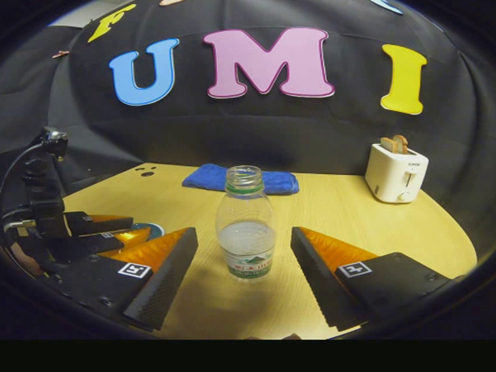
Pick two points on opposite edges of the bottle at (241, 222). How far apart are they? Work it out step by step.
Real size ≈ 6.0 cm
Endpoints: (215, 225), (272, 220)
Size in the image = √((272 - 215)² + (225 - 220)²) = 57 px
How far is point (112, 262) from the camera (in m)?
0.08
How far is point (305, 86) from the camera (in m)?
0.55
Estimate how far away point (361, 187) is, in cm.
55.8
